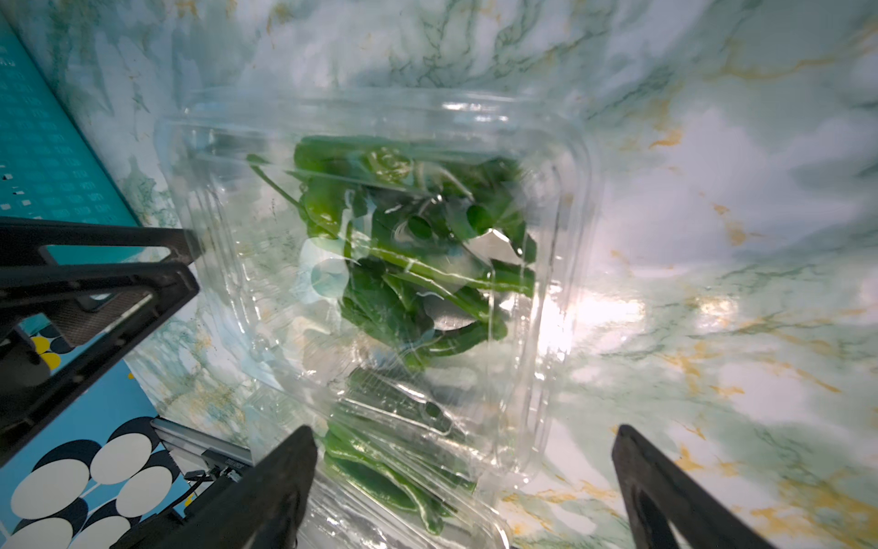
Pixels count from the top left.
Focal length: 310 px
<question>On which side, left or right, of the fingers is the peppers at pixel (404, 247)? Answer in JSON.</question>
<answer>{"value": "left"}</answer>
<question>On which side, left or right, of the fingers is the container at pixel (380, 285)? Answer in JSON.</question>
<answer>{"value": "left"}</answer>
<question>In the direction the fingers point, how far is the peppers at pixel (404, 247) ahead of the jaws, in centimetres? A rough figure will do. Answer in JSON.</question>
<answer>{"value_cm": 8}</answer>
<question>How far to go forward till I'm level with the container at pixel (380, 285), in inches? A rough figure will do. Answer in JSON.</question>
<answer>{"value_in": 3}</answer>
